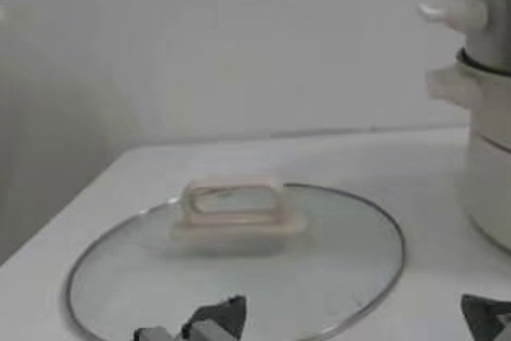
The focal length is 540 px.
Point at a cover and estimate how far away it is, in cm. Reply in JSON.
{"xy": [235, 264], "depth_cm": 45.2}
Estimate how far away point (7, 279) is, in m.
0.458
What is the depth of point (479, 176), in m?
0.446
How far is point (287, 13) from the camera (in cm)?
72.7
